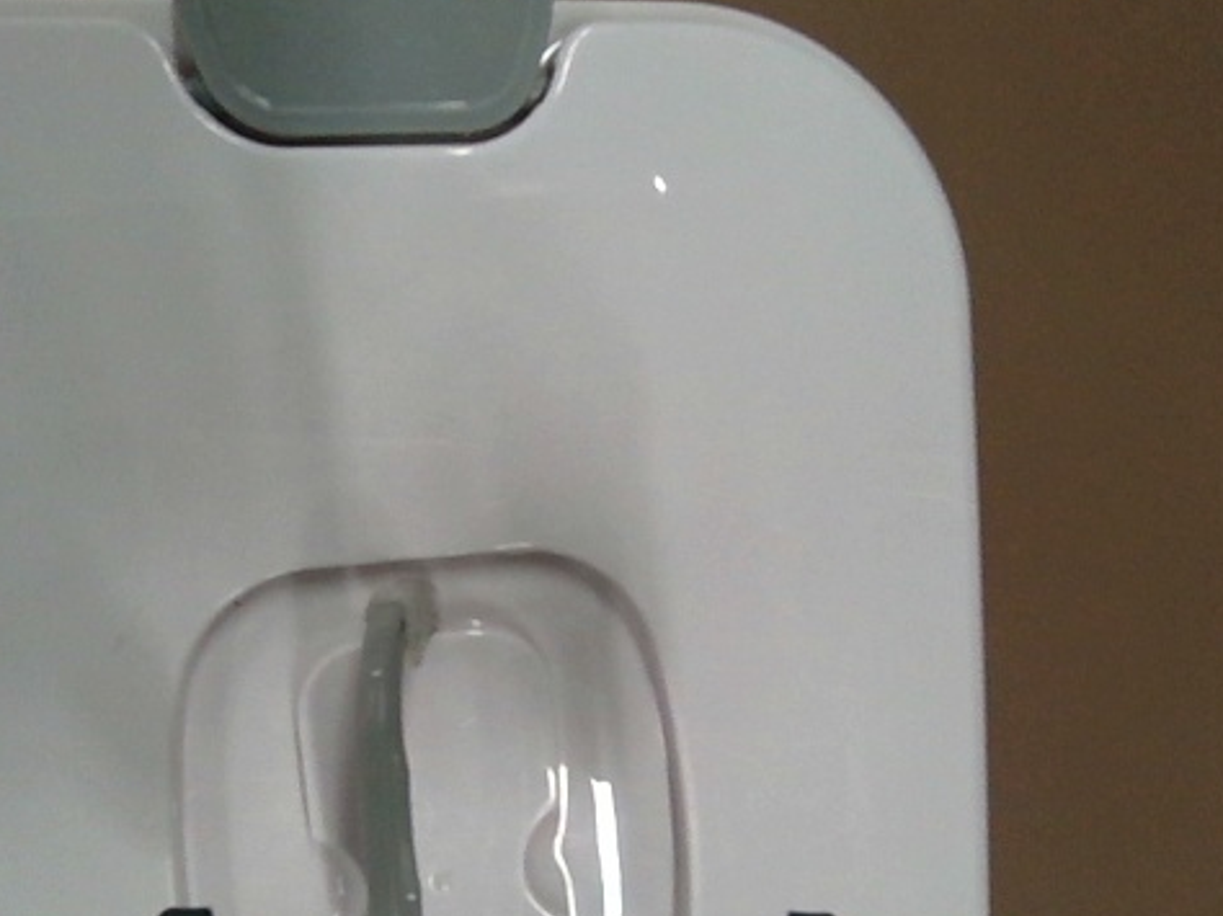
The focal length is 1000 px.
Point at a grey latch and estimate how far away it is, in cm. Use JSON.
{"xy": [305, 50], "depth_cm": 16.8}
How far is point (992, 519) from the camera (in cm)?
37.5
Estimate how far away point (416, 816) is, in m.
0.19
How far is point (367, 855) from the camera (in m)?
0.19
